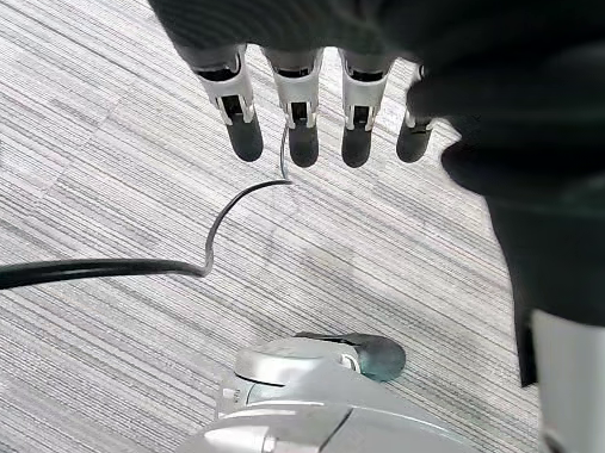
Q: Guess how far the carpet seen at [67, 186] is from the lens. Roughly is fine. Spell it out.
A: sixty centimetres
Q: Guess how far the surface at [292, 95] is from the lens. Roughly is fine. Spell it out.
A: seventeen centimetres
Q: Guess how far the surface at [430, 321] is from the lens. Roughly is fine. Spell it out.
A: fifty-eight centimetres
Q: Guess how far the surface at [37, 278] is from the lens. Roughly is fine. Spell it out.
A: fifteen centimetres
